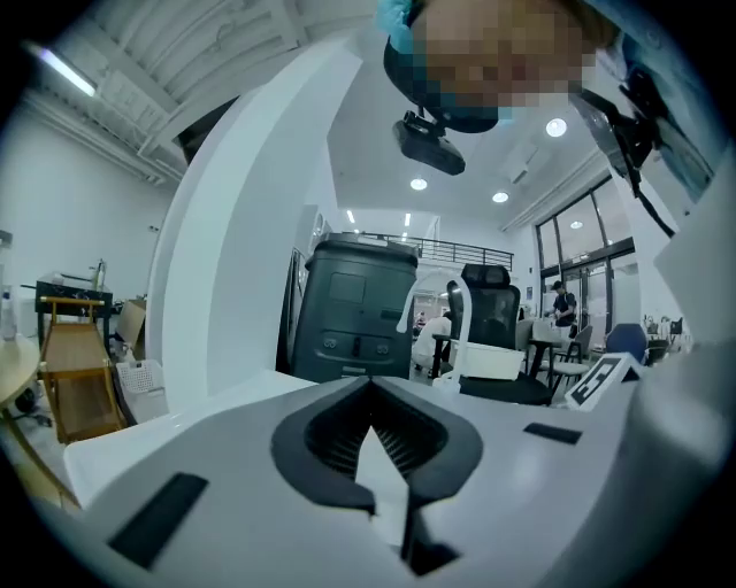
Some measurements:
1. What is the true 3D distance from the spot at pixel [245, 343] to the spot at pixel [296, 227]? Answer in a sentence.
The estimated distance from the spot at pixel [296, 227] to the spot at pixel [245, 343] is 34 cm.
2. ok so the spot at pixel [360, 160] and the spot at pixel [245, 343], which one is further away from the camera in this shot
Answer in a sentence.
Of the pair the spot at pixel [360, 160] and the spot at pixel [245, 343], the one farther out is the spot at pixel [360, 160].
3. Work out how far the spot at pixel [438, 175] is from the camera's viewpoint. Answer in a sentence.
Measured from the camera, the spot at pixel [438, 175] is 457 cm away.
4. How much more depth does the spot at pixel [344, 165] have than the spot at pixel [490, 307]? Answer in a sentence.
In this image, the spot at pixel [344, 165] is behind the spot at pixel [490, 307] by roughly 388 cm.
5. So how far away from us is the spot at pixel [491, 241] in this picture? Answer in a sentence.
The spot at pixel [491, 241] sits 560 cm from the camera.
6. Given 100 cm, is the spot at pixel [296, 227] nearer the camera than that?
yes
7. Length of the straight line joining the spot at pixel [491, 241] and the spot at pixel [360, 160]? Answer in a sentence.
Taking depth into account, the spot at pixel [491, 241] and the spot at pixel [360, 160] are 544 cm apart.
